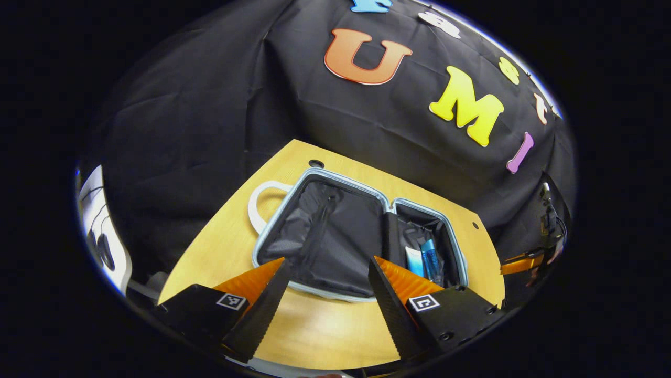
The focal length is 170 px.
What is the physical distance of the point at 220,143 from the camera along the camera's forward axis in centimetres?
51.8

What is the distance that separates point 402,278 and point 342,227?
0.203m

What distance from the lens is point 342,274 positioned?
212 mm

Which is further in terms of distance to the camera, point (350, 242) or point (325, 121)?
point (325, 121)

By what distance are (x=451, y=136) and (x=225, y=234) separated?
0.788 metres

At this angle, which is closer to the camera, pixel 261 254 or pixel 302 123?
pixel 261 254

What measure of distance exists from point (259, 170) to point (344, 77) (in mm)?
468

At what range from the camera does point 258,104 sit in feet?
1.732

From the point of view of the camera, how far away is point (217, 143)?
509 millimetres

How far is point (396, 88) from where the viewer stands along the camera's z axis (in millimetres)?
464

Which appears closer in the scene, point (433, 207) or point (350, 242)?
point (350, 242)

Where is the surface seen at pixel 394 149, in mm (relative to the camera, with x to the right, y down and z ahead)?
(237, -190, 609)

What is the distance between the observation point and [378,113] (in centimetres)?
53.5

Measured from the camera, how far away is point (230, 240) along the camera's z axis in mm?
234

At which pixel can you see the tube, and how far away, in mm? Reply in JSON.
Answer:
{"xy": [412, 261], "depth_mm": 318}

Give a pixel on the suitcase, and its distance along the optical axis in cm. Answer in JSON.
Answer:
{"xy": [335, 236], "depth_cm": 27.5}

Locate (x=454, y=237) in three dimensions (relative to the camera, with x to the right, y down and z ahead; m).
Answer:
(0.330, 0.141, 0.356)

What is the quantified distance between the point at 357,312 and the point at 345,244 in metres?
0.138

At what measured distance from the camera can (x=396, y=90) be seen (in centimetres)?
46.7
